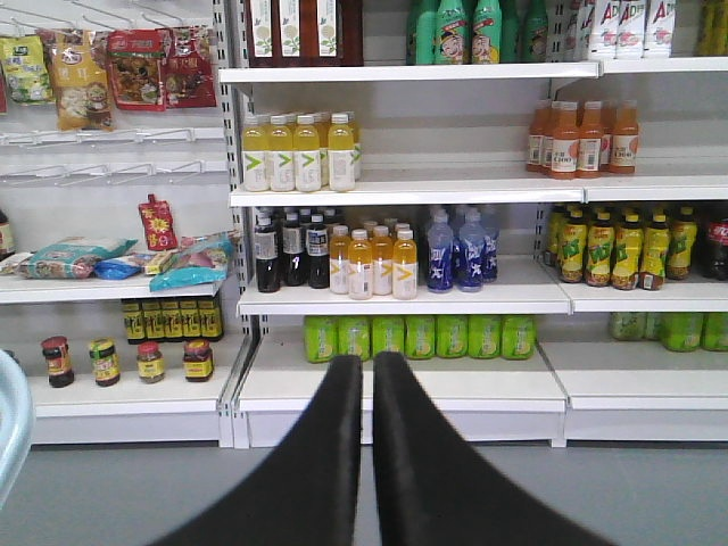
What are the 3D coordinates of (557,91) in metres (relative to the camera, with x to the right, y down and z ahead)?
(0.560, -0.464, 1.601)

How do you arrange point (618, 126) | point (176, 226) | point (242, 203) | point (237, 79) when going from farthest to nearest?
point (176, 226)
point (618, 126)
point (242, 203)
point (237, 79)

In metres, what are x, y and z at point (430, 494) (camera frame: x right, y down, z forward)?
(0.009, 0.029, 0.069)

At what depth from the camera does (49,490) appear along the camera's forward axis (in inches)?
57.68

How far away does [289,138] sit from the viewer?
4.556 feet

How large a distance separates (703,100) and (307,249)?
120.3 cm

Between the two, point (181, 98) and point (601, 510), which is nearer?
point (601, 510)

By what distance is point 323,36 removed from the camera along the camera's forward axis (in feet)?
4.39

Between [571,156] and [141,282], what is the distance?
1.19 m

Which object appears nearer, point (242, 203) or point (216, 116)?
point (242, 203)

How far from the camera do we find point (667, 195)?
140.9cm

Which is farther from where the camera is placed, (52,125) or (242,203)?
(52,125)

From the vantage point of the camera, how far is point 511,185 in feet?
4.80

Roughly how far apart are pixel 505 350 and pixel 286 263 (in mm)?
707

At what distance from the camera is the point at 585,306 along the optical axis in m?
1.49

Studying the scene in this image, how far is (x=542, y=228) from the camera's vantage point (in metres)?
1.75

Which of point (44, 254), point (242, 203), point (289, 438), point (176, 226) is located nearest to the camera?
point (289, 438)

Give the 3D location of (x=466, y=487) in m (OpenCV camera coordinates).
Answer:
(0.013, 0.029, 0.071)

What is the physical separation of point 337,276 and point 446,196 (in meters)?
0.37

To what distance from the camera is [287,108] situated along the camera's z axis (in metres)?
1.64

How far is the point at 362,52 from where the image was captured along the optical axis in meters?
1.51

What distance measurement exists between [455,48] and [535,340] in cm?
94.3

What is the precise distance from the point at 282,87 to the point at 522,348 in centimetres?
103.8
